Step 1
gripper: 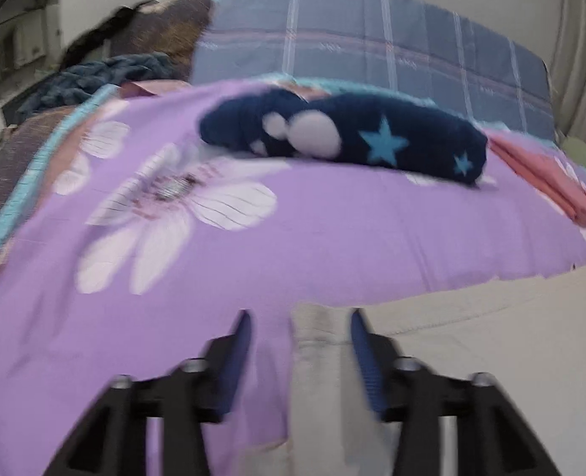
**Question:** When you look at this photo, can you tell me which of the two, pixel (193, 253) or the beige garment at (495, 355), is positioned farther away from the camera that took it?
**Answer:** Pixel (193, 253).

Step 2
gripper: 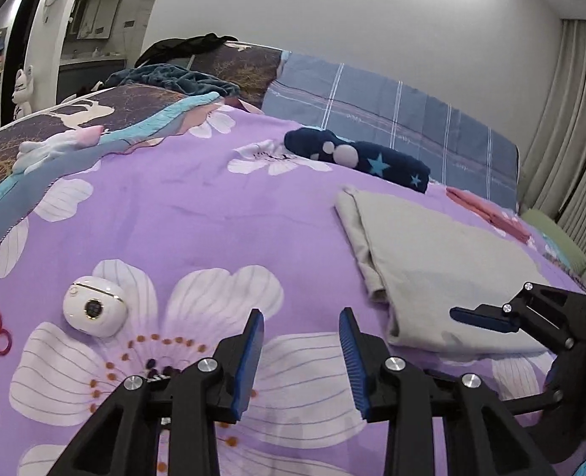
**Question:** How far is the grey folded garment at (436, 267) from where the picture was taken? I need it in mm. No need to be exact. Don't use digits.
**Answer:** Two hundred sixty-seven millimetres.

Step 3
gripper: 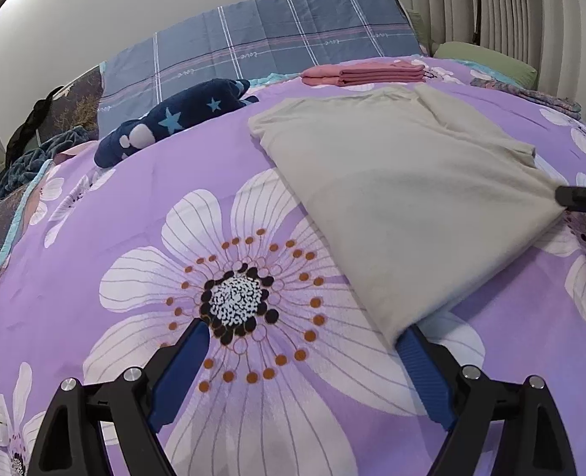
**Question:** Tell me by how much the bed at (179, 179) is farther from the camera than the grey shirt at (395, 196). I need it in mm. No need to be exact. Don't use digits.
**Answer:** One hundred six millimetres.

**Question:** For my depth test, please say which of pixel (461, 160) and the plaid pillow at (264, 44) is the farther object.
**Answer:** The plaid pillow at (264, 44).

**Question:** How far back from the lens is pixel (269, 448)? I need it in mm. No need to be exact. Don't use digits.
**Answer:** Eighty-four millimetres.

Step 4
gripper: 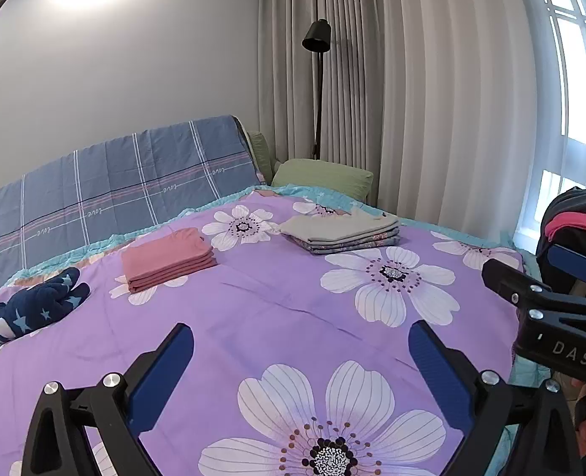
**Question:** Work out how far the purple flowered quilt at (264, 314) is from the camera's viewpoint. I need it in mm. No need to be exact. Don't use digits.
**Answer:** Three hundred fifty-one millimetres.

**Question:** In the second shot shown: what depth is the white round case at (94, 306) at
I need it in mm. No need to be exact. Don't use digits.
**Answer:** One hundred thirty-eight millimetres.

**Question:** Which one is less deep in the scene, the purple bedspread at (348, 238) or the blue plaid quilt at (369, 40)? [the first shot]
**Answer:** The purple bedspread.

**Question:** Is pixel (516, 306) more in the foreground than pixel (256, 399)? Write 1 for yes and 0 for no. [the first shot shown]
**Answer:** 0

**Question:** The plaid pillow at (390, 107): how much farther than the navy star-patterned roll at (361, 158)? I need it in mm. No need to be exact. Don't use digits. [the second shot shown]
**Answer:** Four hundred seventy-nine millimetres.

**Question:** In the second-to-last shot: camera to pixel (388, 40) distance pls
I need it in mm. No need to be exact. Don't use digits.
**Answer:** Eight hundred seventy-two millimetres.

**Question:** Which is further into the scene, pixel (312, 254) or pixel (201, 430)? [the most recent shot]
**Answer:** Pixel (312, 254).

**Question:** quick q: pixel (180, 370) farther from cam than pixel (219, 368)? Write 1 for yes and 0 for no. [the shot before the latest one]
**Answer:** 0

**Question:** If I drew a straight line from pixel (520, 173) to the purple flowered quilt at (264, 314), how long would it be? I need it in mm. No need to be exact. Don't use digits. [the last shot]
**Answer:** Nine hundred twenty-seven millimetres.

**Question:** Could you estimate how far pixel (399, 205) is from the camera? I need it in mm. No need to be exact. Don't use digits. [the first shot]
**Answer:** Two hundred three millimetres.

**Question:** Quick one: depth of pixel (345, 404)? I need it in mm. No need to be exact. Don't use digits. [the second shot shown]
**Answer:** One hundred thirty-five millimetres.

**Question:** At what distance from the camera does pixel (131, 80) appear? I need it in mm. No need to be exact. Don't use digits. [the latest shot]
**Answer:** Nine hundred eighty-six millimetres.

